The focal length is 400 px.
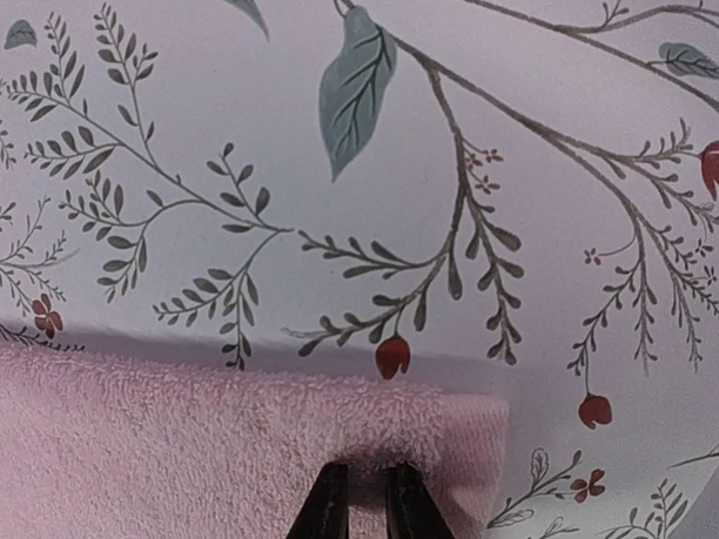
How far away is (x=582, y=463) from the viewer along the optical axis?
0.297ft

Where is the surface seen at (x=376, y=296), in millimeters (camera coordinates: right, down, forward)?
(4, 6, 89)

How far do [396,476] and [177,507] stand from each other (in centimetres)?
6.6

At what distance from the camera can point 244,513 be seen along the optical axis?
9.2cm

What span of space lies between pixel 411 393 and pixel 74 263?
0.326ft

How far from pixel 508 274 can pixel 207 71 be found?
0.086 metres

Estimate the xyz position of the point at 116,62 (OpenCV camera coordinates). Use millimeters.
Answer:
(-67, -57, 86)

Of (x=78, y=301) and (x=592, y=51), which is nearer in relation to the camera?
(x=592, y=51)

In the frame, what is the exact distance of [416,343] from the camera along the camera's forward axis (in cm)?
9.0

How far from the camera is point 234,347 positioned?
9.4cm

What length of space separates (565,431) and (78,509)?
159 mm

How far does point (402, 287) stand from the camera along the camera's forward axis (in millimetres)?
88

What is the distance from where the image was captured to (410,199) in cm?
8.5

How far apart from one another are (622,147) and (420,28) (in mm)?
55

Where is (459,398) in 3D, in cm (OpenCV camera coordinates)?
(2.4, 3.1, 9.0)

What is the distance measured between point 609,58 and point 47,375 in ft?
0.584

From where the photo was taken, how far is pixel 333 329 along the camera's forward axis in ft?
0.298

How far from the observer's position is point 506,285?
3.38 inches

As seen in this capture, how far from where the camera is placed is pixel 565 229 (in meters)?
0.083
